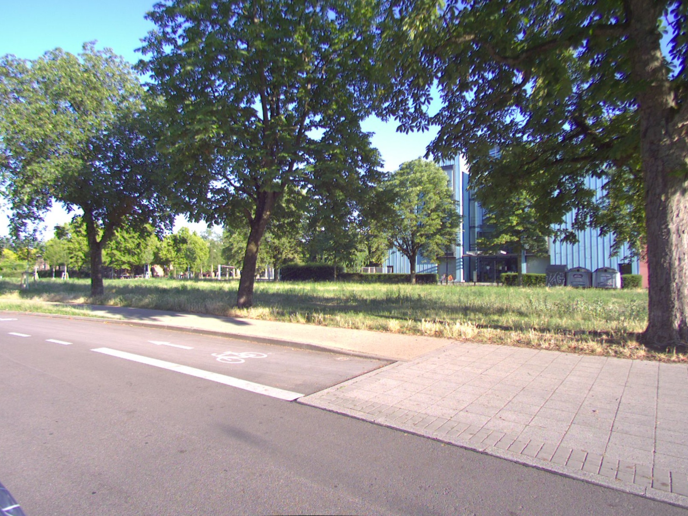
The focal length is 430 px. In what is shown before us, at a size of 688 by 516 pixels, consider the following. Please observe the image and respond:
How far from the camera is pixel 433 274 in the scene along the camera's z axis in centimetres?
4251

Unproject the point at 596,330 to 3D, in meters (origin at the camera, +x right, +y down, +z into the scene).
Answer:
(4.49, 1.25, 7.97)

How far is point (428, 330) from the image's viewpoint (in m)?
8.74

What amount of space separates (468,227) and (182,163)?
1713 inches

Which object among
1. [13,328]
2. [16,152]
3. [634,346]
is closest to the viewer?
[634,346]

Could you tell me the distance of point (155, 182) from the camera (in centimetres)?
1695

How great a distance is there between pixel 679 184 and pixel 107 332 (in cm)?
1137

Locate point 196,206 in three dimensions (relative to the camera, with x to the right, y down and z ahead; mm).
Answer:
(-4372, -1486, 12472)

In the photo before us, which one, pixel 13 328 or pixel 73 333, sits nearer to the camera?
pixel 73 333

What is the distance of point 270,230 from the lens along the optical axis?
52.7ft

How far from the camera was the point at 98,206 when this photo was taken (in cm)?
1812

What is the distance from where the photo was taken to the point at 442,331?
339 inches

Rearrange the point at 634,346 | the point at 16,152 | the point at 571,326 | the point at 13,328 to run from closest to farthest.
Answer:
the point at 634,346 → the point at 571,326 → the point at 13,328 → the point at 16,152

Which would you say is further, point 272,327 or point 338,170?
point 338,170

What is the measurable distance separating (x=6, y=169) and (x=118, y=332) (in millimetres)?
11400

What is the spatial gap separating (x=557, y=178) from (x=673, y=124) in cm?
564

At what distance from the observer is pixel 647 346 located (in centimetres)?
675

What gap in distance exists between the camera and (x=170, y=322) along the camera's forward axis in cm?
1076

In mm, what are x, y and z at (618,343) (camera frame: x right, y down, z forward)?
(4265, 1295, 6992)

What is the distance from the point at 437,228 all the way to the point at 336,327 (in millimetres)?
26869

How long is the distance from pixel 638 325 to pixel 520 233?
2422 centimetres

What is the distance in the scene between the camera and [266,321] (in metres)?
10.7

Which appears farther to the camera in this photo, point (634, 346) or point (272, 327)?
point (272, 327)
